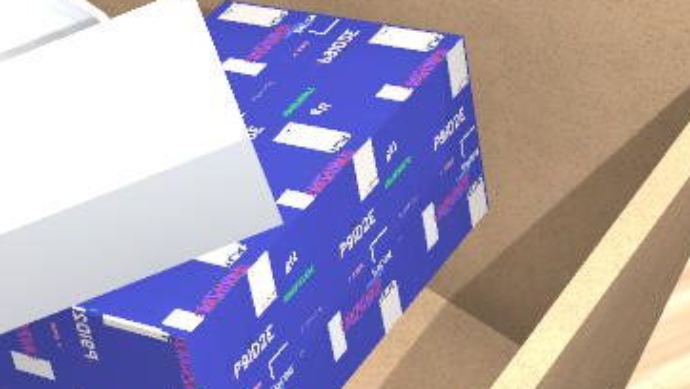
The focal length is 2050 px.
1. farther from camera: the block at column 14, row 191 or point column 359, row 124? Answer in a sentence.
When the block at column 14, row 191 and point column 359, row 124 are compared by camera distance, the farther is point column 359, row 124.
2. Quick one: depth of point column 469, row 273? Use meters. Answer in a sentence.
Measured from the camera, point column 469, row 273 is 0.778 meters away.
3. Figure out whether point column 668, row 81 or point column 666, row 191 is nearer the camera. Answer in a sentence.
Point column 666, row 191 and point column 668, row 81 differ in depth, and the closer of them is point column 666, row 191.
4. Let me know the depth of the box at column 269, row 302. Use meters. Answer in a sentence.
The box at column 269, row 302 is at a depth of 0.600 meters.
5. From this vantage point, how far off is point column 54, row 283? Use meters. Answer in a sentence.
Seen from the camera, point column 54, row 283 lies at a depth of 0.558 meters.
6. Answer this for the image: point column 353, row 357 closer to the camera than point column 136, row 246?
no
